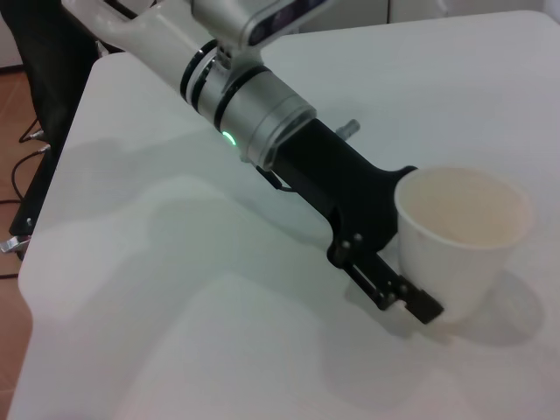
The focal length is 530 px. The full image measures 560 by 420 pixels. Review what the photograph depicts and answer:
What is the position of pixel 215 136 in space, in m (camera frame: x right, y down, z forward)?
(-0.075, -0.080, 0.563)

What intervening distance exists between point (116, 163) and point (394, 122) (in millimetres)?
292

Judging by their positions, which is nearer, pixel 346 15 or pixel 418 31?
pixel 418 31

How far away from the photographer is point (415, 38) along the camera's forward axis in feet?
2.342

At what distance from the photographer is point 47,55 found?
1412 millimetres

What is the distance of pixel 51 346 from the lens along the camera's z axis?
375 mm

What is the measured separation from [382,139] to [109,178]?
275 millimetres

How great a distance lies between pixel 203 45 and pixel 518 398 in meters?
0.300

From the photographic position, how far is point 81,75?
149.2 cm

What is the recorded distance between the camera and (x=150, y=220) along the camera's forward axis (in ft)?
1.539

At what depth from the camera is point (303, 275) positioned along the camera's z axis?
41.4 cm

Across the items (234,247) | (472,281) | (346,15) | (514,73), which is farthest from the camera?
(346,15)

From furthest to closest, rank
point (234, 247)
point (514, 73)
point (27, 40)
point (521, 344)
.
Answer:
point (27, 40) → point (514, 73) → point (234, 247) → point (521, 344)

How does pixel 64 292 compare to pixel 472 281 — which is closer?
pixel 472 281

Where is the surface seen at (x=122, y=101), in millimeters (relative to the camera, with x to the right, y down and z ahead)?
(-193, -130, 628)

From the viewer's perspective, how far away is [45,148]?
6.305 feet

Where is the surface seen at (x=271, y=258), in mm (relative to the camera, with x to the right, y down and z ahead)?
(-12, 38, 428)

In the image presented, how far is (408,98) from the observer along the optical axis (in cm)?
60.3

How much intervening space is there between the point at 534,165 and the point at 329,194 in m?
0.273

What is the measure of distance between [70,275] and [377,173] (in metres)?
0.258

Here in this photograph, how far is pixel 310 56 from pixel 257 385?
0.468m

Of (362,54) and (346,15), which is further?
(346,15)

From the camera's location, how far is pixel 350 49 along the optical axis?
0.700 metres
